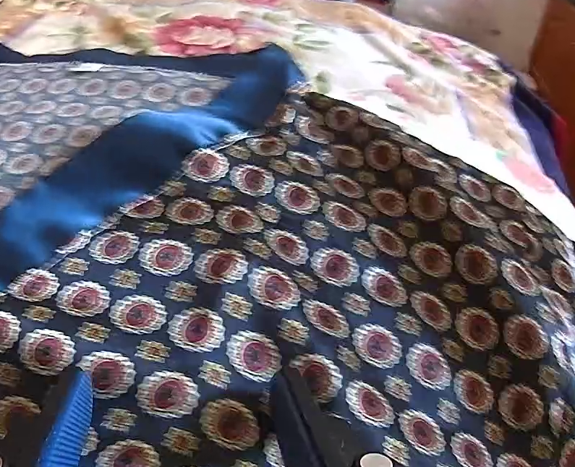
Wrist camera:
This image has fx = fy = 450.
The surface at (491, 37) is less than 29 inches from camera, true? No
Which of these is closer to the viewer: the blue satin V-neck @ (54, 210) or the surface at (432, 403)? The surface at (432, 403) is in front.
Who's closer to the camera, the surface at (286, 38) or the surface at (3, 421)? The surface at (3, 421), it seems.
How much distance lies between the blue satin V-neck @ (54, 210) and the surface at (242, 234), point to point? They're about 3.0 inches apart.
